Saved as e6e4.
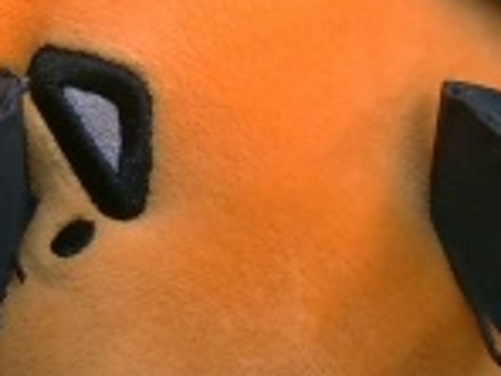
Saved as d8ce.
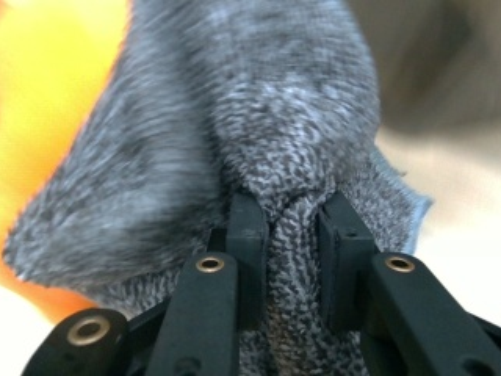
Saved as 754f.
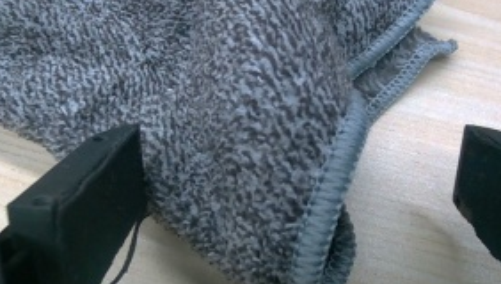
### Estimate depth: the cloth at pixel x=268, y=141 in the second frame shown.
3.3 inches

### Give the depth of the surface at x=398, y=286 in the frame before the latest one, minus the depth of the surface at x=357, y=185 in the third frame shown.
-1.9 inches

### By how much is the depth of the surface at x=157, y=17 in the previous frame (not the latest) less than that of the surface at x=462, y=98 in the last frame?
1.6 inches

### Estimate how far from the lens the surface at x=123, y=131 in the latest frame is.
3.1 inches

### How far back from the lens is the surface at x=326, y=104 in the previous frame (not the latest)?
3.4 inches

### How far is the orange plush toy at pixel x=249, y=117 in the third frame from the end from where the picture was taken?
3.9 inches

